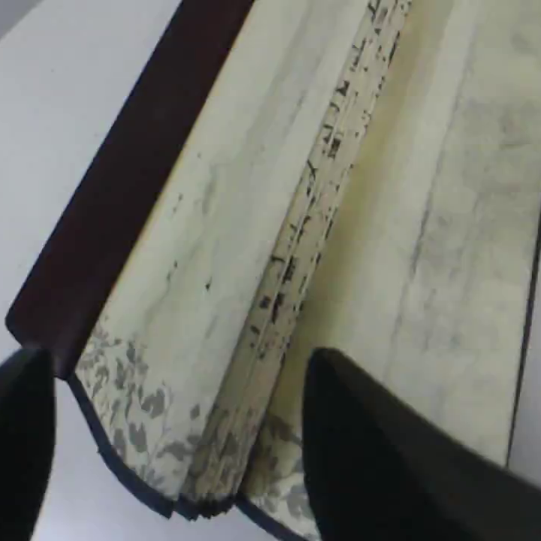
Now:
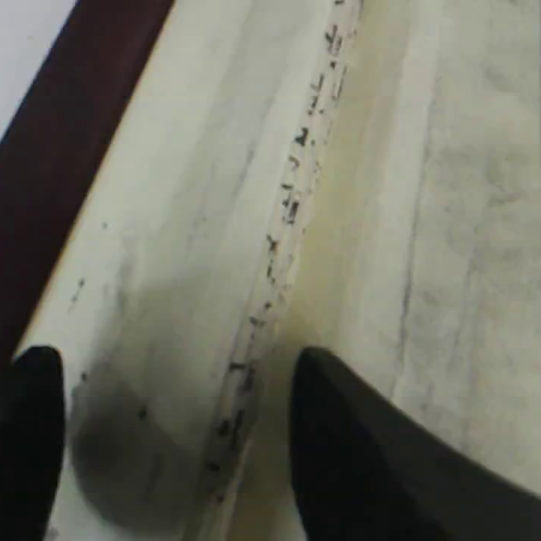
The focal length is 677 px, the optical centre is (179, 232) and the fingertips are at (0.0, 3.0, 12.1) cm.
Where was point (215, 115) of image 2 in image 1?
[281, 70]
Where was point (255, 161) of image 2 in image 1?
[303, 105]
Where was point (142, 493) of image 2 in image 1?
[202, 339]
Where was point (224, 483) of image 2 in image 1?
[265, 345]
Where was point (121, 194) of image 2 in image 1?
[212, 132]
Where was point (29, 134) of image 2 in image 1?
[148, 86]
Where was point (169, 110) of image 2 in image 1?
[246, 65]
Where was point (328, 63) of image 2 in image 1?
[372, 30]
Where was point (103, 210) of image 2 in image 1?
[199, 143]
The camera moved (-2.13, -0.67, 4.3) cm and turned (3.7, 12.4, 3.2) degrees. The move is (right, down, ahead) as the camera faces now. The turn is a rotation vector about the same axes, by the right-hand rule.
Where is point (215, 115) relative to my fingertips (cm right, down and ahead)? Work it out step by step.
Same point in image 1: (281, 70)
Lens distortion: small
Corrected for the turn = (281, 70) rotated by (-3.7, -12.4, -3.2) degrees = (126, 116)
Disparity in x = 126 - 215 = -89 px
Pixels from centre = 126 - 179 = -53 px
Depth = (focal length * move right - pixels from centre * move ahead) / disparity = (677 * (-2.13) - (-53) * 4.3) / (-89) = (-1442.01 - (-227.9)) / (-89) = -1214.11 / (-89) = 13.6 cm
Right of the camera = (x - centre x) * depth / focal length = (215 - 179) * 13.6 / 677 = 0.7 cm
Down from the camera = (y - centre y) * depth / focal length = (115 - 232) * 13.6 / 677 = -2.4 cm
Offset = (right, down, depth) - fingertips = (0.7, -2.4, 13.6) - (0.0, 3.0, 12.1) = (0.7, -5.4, 1.5) cm
If I closed now, would that point be between the fingertips? no
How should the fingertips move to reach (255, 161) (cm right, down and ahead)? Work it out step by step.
Same point in image 1: (303, 105)
Lens distortion: small
Corrected for the turn = (303, 105) rotated by (-3.7, -12.4, -3.2) degrees = (149, 149)
Disparity in x = 149 - 255 = -106 px
Pixels from centre = 149 - 179 = -30 px
Depth = (focal length * move right - pixels from centre * move ahead) / disparity = (677 * (-2.13) - (-30) * 4.3) / (-106) = (-1442.01 - (-129)) / (-106) = -1313.01 / (-106) = 12.4 cm
Right of the camera = (x - centre x) * depth / focal length = (255 - 179) * 12.4 / 677 = 1.4 cm
Down from the camera = (y - centre y) * depth / focal length = (161 - 232) * 12.4 / 677 = -1.3 cm
Offset = (right, down, depth) - fingertips = (1.4, -1.3, 12.4) - (0.0, 3.0, 12.1) = (1.4, -4.3, 0.3) cm
If I closed now, would that point be between the fingertips? no
